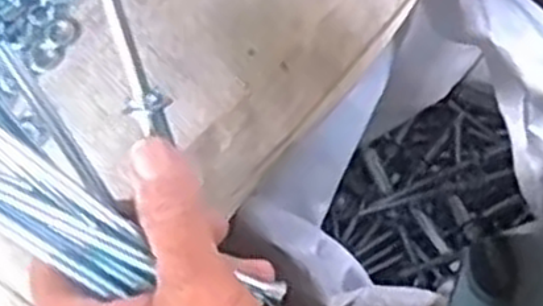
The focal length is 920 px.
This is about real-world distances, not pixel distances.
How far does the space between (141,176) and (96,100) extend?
0.297 ft

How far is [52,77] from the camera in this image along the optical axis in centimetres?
41.2

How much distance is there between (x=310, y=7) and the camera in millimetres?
406

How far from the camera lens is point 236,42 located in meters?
0.406

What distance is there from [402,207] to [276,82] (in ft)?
0.773

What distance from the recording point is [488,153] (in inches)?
24.64

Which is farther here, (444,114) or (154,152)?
(444,114)

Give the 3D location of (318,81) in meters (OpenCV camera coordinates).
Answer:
(0.021, -0.032, 0.413)

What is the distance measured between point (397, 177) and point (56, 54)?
1.027 ft

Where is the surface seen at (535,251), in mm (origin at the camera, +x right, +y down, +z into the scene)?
(119, 44, 409)

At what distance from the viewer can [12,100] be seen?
41.0 cm

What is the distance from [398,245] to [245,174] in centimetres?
24.6

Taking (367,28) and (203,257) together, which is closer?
(203,257)

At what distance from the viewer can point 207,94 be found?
403mm

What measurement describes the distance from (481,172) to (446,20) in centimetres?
15.1

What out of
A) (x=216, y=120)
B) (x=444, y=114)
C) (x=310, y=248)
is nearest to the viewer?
(x=216, y=120)

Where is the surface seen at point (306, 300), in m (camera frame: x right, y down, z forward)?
(0.019, 0.078, 0.493)

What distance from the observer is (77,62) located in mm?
414

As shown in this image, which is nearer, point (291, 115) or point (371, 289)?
point (291, 115)

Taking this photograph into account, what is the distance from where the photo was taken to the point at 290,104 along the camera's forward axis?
16.21 inches

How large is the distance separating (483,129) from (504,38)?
164 millimetres

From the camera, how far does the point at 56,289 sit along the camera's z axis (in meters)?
0.326

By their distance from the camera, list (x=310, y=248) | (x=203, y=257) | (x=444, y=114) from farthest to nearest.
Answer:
(x=444, y=114) → (x=310, y=248) → (x=203, y=257)
